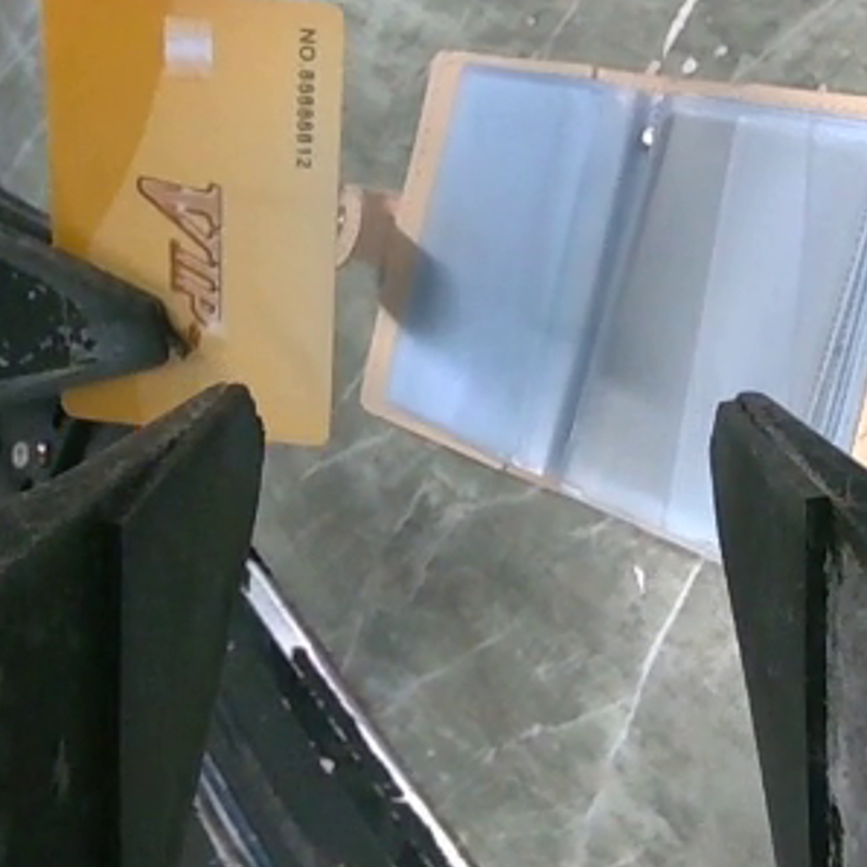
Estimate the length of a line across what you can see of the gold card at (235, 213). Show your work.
Actual size: about 5.2 cm
Edges: (52, 207), (334, 217)
Size in pixels = sqrt((334 - 52)^2 + (217 - 207)^2) = 282 px
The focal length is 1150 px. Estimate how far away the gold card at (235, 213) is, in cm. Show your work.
Distance = focal length * actual size / size in pixels = 1150 * 5.2 / 282 = 21.2 cm
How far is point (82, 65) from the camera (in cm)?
19.7
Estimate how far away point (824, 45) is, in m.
0.252
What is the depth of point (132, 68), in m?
0.197
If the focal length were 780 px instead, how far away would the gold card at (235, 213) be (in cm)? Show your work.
Distance = focal length * actual size / size in pixels = 780 * 5.2 / 282 = 14.4 cm
